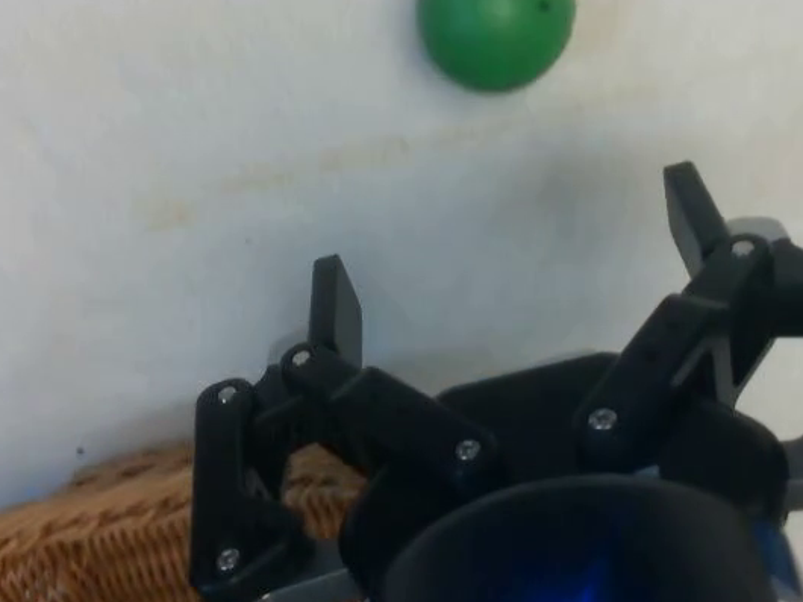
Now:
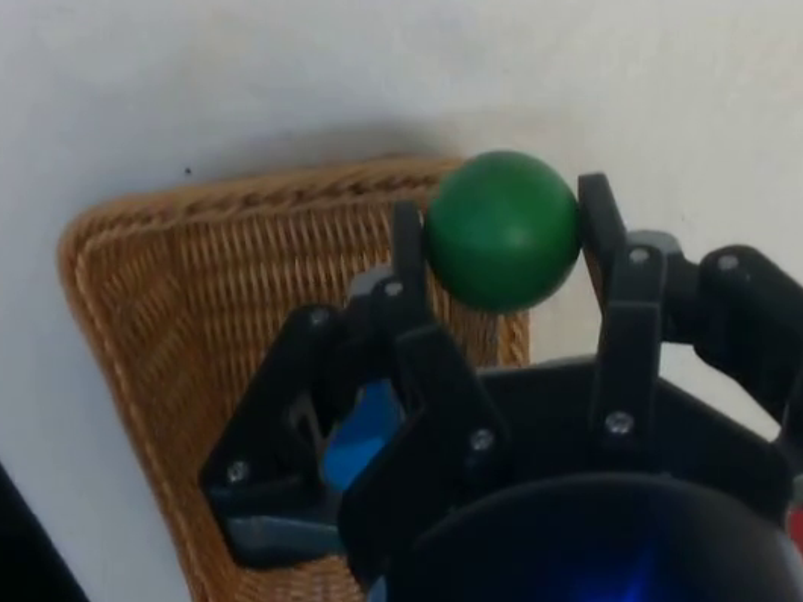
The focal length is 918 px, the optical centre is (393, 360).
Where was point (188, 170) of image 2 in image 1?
[80, 450]
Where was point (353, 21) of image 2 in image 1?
[227, 289]
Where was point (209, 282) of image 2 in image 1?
[121, 569]
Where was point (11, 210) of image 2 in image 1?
out of view
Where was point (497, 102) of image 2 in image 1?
[408, 353]
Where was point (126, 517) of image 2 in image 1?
out of view
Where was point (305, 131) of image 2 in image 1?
hidden
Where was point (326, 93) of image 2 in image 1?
[214, 362]
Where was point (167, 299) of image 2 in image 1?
[73, 595]
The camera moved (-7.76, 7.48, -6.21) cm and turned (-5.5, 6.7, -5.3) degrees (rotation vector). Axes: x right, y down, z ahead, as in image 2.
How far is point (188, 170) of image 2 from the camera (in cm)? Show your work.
Match in image 1: (80, 450)
Lens distortion: small
Corrected for the turn = (80, 450) rotated by (5.5, -6.7, 5.3) degrees = (-47, 328)
Parallax in x = -47 − 188 = -235 px
Pixels from centre = -47 − 393 = -440 px
Depth = (focal length × move right − pixels from centre × move ahead) ÷ parallax = (918 × (-7.76) − (-440) × (-6.21)) ÷ (-235) = (-7123.68 − 2732.4) ÷ (-235) = -9856.08 ÷ (-235) = 41.9 cm
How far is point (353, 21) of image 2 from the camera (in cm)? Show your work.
Match in image 1: (227, 289)
Lens distortion: small
Corrected for the turn = (227, 289) rotated by (5.5, -6.7, 5.3) degrees = (122, 175)
Parallax in x = 122 − 353 = -231 px
Pixels from centre = 122 − 393 = -271 px
Depth = (focal length × move right − pixels from centre × move ahead) ÷ parallax = (918 × (-7.76) − (-271) × (-6.21)) ÷ (-231) = (-7123.68 − 1682.91) ÷ (-231) = -8806.59 ÷ (-231) = 38.1 cm
